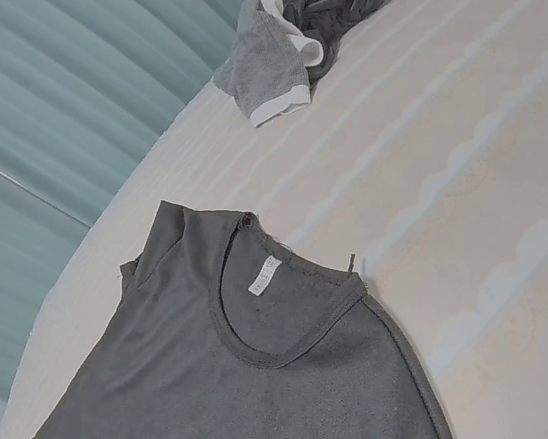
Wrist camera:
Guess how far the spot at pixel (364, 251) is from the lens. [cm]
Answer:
20.9 centimeters from the camera.
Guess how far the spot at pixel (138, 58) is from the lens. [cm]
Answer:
147.2 centimeters from the camera.
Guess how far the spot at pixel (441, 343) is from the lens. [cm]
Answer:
13.7 centimeters from the camera.
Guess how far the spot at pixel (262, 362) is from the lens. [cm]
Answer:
20.1 centimeters from the camera.
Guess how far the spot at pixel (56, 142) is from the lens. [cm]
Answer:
147.1 centimeters from the camera.
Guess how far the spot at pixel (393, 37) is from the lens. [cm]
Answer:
39.5 centimeters from the camera.
